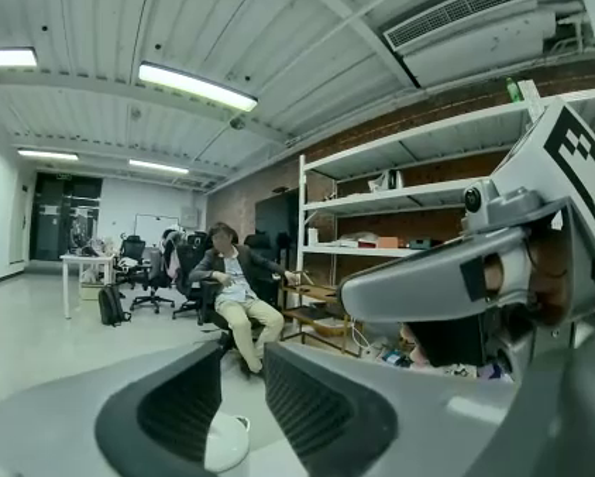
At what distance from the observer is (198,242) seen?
2192mm

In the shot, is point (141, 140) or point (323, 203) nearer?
point (323, 203)

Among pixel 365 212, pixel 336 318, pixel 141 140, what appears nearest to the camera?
pixel 336 318

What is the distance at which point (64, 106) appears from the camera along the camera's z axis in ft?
5.023

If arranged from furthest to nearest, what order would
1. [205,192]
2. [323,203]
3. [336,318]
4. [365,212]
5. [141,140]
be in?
[205,192]
[141,140]
[365,212]
[323,203]
[336,318]

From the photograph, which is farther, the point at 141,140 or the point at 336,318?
the point at 141,140

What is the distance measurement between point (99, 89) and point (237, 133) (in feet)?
6.940

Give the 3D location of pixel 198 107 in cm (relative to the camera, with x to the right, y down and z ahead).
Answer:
(-118.4, -169.3, 225.7)

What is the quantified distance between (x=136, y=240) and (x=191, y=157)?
2.171 m

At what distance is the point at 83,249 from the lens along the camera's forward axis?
64.96 inches

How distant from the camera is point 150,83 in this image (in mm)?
1752

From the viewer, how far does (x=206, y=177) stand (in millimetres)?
4703

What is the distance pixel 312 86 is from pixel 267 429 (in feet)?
10.214

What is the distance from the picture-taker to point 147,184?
4084 mm

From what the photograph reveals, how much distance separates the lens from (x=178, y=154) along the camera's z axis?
375.2 cm

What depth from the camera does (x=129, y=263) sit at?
329.7 centimetres

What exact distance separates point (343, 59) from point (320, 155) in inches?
49.11

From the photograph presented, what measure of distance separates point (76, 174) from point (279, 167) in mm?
4464

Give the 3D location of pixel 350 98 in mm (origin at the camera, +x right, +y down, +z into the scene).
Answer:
(727, -1724, 2441)

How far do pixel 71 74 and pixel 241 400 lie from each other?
3580 millimetres

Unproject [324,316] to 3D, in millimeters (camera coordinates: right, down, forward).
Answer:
(232, 619, 1679)

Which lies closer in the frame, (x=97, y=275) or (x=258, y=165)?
(x=97, y=275)

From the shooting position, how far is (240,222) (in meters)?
4.231
